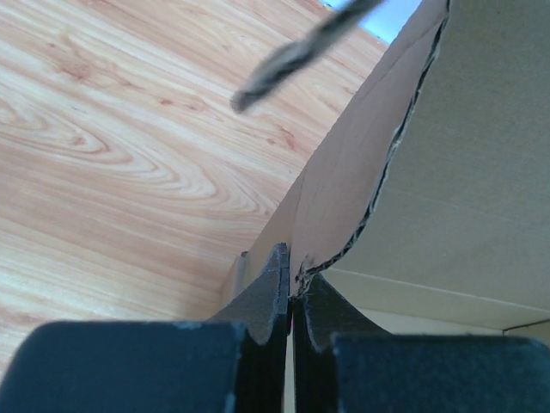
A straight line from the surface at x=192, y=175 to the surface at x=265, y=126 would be 9 centimetres long.
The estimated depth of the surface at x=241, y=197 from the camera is 31 centimetres.
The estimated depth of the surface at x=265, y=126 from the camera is 35 centimetres.
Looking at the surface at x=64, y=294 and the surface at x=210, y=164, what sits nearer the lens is the surface at x=64, y=294.
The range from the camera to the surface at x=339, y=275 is 23 centimetres.
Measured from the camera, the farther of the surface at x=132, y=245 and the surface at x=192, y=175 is the surface at x=192, y=175.
